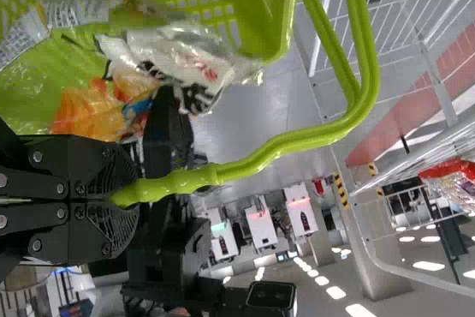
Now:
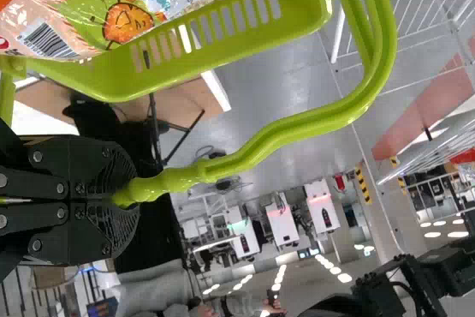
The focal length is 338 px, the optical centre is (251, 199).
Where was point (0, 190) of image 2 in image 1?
on the gripper
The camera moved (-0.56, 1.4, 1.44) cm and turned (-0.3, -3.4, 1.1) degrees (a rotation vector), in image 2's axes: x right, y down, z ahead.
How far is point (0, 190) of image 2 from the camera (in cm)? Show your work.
In image 1: it moves with the camera, so can't triangulate
Depth ≈ 12.8 cm
